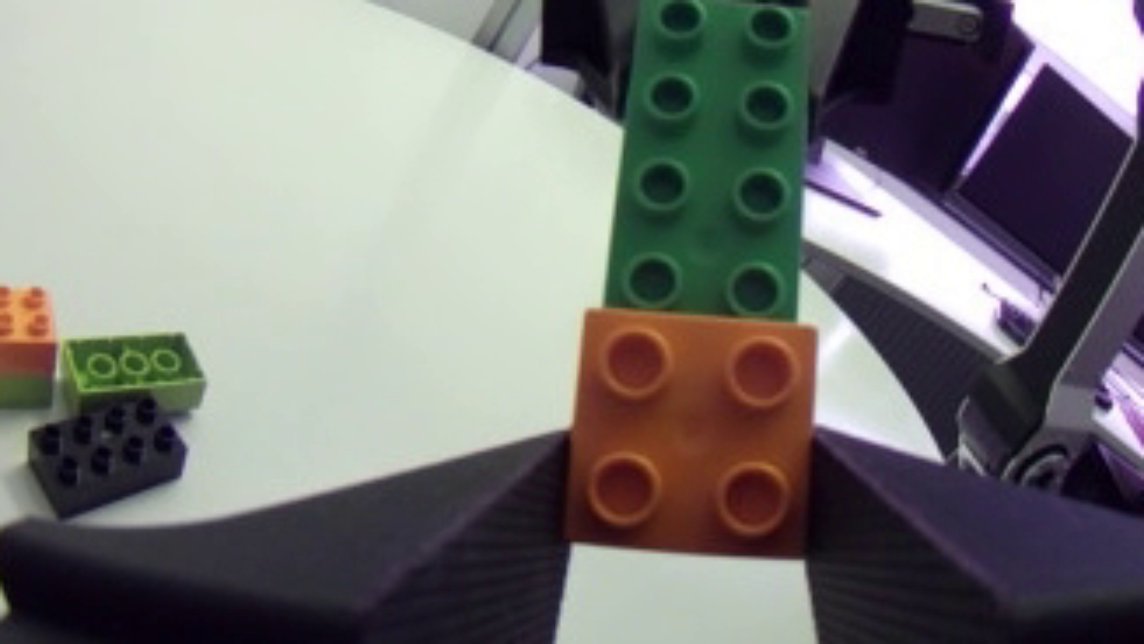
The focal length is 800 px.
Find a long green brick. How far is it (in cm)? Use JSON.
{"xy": [704, 236], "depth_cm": 12.4}
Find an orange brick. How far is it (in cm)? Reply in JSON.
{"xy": [690, 428], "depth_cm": 10.6}
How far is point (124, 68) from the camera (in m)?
0.483
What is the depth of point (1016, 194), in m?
1.748
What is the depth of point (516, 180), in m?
0.746
